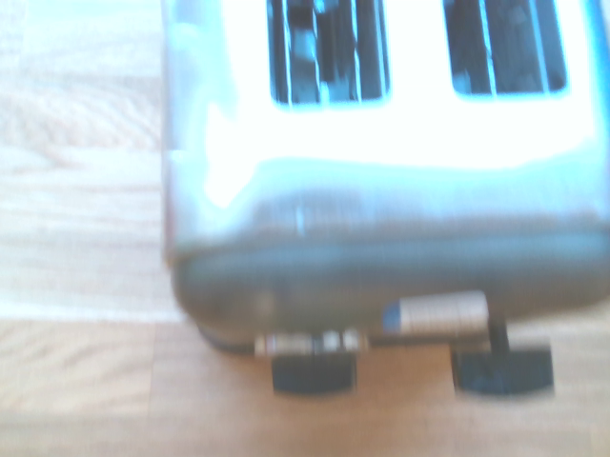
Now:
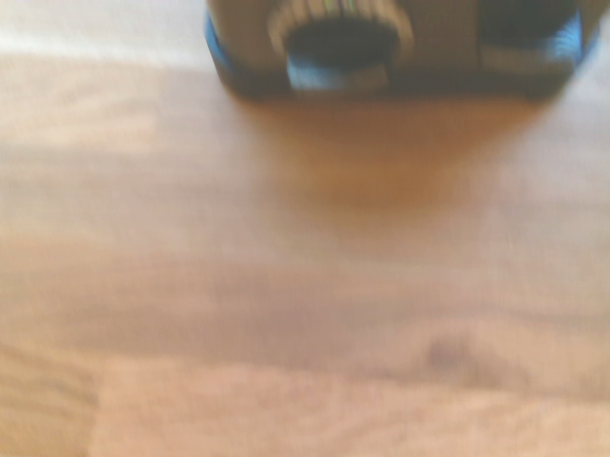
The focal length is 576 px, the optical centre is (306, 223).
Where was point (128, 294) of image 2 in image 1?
out of view
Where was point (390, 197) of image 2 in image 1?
[361, 440]
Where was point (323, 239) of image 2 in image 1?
out of view
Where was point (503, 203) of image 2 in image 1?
[457, 439]
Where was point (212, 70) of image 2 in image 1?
[197, 329]
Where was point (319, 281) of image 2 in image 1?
out of view
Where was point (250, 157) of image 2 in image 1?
[237, 409]
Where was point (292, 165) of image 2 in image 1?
[274, 414]
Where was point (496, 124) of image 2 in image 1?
[446, 365]
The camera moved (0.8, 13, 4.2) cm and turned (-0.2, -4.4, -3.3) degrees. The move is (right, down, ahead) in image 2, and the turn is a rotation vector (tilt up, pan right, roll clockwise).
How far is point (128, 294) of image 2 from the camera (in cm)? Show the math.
Match in image 1: out of view, so can't triangulate
Depth ~ 26.2 cm
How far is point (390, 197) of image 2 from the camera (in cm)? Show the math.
Match in image 1: (361, 440)
Lens distortion: small
Without the rotation = (361, 440) rotated by (0.2, 4.4, 3.3) degrees = (393, 444)
Parallax in y = 444 - 197 = 247 px
Pixels from centre = 444 - 223 = 221 px
Depth = (focal length * move down - pixels from centre * move ahead) / parallax = (576 * 13 - 221 * 4.2) / 247 = (7488 - 928.2) / 247 = 6559.8 / 247 = 26.6 cm
